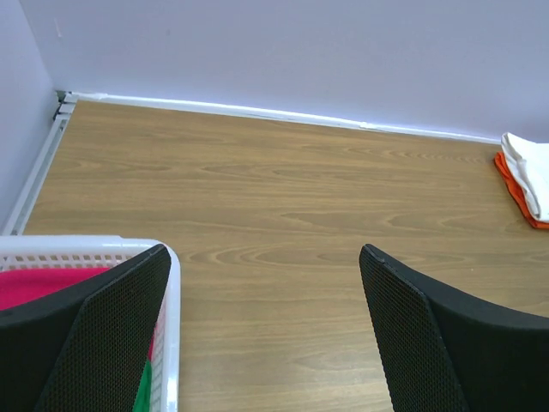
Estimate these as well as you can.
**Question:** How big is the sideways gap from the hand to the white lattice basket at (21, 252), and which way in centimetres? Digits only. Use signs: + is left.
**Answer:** 24.9

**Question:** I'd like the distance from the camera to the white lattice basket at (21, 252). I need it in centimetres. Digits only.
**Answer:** 33.2

